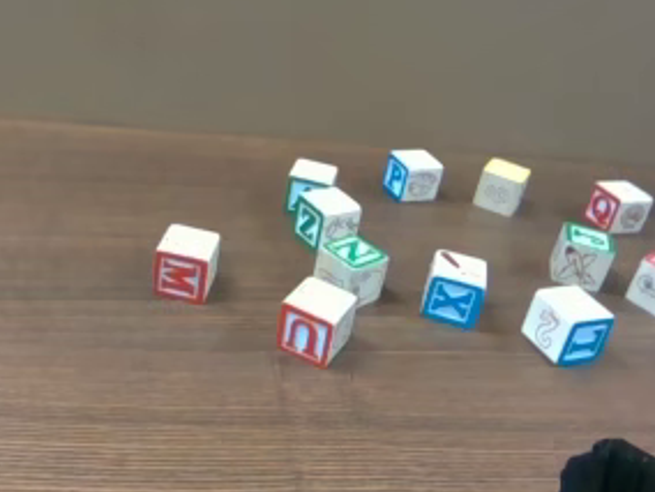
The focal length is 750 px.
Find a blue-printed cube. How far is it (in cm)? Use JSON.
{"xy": [455, 296], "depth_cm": 42.1}
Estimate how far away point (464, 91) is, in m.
0.628
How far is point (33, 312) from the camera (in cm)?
39.6
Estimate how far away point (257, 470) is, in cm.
32.0
